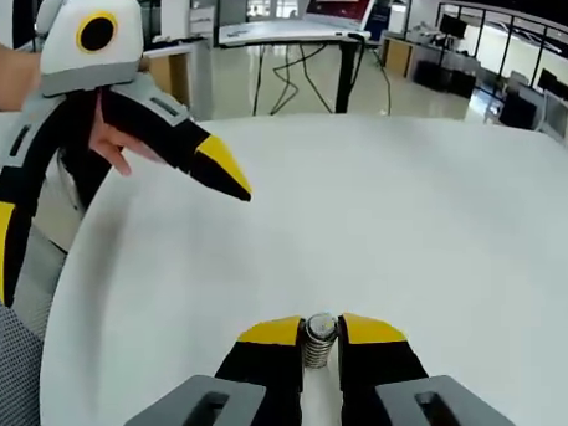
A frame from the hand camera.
Input: What distance is the spring @ 321,339 from the camera at? Use a full sentence.
Output: Along the camera's viewing axis, the spring @ 321,339 is 0.11 m out.
Input: Quick one: depth of the surface at 201,4? Use a full sentence.
Output: The camera is separated from the surface at 201,4 by 3.63 m.
Input: What's the range from the camera to the surface at 160,5? Use a full sentence.
Output: The surface at 160,5 appears at a camera distance of 3.27 m.
Input: Quick one: depth of the surface at 397,5? Use a full sentence.
Output: Looking through the camera, the surface at 397,5 is about 3.69 m away.
Input: Is the surface at 252,258 in front of the surface at 449,67, as seen from the camera?
Output: yes
Input: What's the range from the camera to the surface at 173,365? Use a full sentence.
Output: The surface at 173,365 lies at roughly 0.14 m from the camera.
Input: Distance, the spring @ 321,339 to the surface at 160,5? Use a full sentence.
Output: The Euclidean distance from the spring @ 321,339 to the surface at 160,5 measures 5.46 m.
Input: What's the range from the camera to the surface at 392,50? Use a full sentence.
Output: The depth of the surface at 392,50 is 3.68 m.
